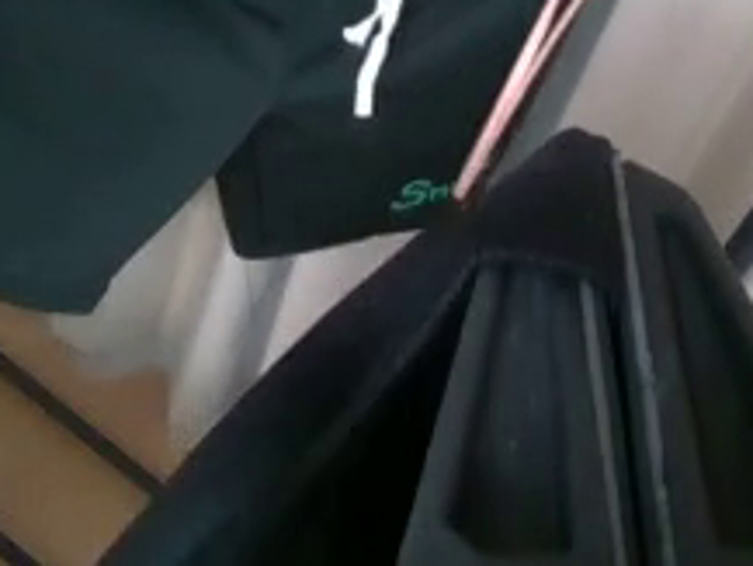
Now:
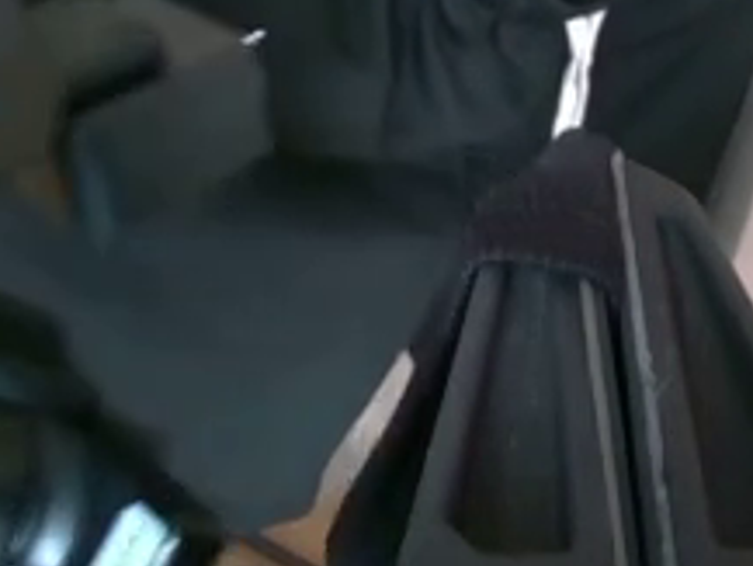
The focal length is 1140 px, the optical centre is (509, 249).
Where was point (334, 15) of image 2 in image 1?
out of view
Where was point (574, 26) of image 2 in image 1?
out of view
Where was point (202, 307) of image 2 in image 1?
[23, 77]
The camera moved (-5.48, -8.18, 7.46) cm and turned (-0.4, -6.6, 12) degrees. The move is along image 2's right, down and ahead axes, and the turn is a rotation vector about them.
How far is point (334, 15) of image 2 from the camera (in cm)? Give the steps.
Same point in image 1: out of view, so can't triangulate
Depth by eye ≈ 49.4 cm
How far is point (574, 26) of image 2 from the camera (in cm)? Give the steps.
Same point in image 1: out of view, so can't triangulate
Depth by eye ≈ 55.9 cm
